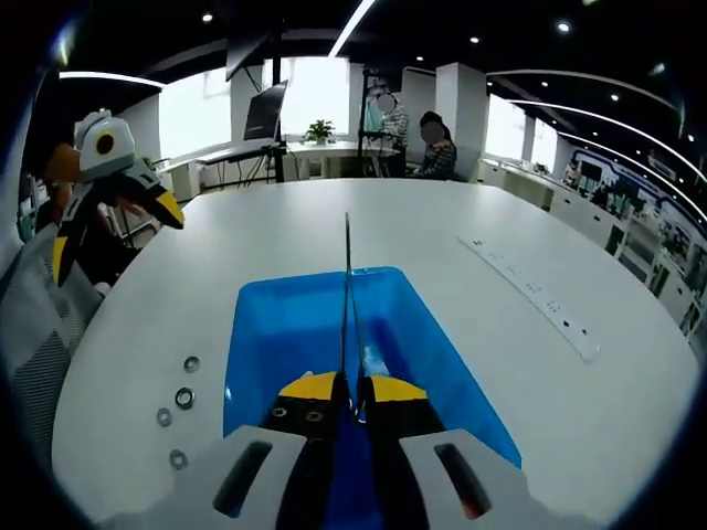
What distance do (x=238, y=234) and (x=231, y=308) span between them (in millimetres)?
185

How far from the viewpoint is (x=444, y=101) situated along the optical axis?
3.21 meters

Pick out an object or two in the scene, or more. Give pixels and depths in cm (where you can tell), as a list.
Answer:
- tweezers [348, 287]
- container [277, 332]: 17.6 cm

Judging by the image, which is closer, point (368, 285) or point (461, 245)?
point (368, 285)

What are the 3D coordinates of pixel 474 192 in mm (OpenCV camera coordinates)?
(408, -262, 690)

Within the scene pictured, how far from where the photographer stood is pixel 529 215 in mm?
543

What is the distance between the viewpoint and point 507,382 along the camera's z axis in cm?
14.2

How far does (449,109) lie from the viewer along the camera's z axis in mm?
3207

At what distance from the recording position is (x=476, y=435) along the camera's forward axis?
82mm

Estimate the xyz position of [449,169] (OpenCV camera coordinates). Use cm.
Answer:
(81.4, -86.4, 176.5)

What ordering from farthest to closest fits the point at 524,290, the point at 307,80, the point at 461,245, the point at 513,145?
1. the point at 513,145
2. the point at 307,80
3. the point at 461,245
4. the point at 524,290

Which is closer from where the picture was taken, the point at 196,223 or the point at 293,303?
the point at 293,303

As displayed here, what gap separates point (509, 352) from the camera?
0.548ft

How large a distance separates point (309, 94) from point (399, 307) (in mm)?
4514

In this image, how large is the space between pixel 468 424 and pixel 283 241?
315mm

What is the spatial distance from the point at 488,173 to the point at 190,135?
5.16 metres

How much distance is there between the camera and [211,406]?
12.1cm

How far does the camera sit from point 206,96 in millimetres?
2788
